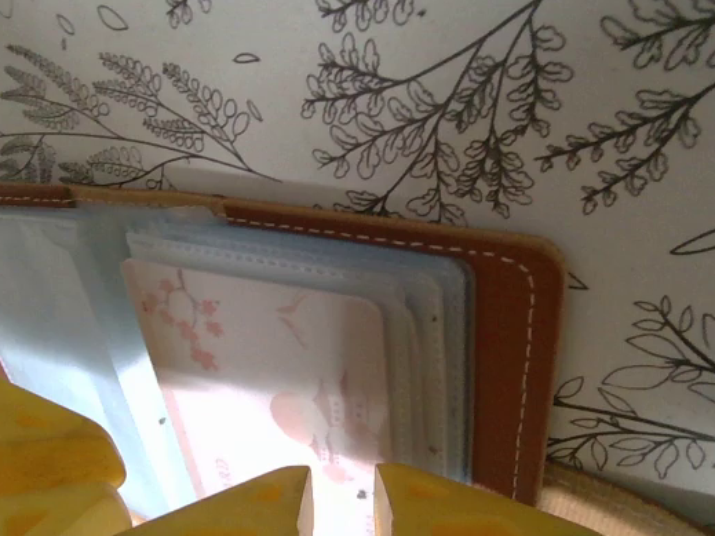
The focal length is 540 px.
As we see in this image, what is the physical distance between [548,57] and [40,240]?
0.101 meters

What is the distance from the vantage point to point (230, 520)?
70mm

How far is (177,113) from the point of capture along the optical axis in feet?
0.317

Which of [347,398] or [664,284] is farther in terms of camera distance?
[347,398]

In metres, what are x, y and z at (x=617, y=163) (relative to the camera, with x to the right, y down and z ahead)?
(0.032, -0.013, 0.066)

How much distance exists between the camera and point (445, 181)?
0.256 feet

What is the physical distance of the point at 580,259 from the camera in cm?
7.4

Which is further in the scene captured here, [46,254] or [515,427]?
[46,254]

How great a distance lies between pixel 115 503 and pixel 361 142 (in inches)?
2.77

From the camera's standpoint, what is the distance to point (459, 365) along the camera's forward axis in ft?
0.272

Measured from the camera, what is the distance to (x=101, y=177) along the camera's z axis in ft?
0.377

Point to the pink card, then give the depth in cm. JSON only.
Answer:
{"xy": [265, 353], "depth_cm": 9.4}

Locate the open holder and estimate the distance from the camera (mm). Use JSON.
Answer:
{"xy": [515, 353], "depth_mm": 80}

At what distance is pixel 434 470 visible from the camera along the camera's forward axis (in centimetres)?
9.2

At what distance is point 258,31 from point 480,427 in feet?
0.236

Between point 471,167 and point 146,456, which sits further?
point 146,456

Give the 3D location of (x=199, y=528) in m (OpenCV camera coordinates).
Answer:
(-0.021, 0.034, 0.069)

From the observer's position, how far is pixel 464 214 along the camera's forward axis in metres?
0.079

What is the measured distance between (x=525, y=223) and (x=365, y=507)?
63mm
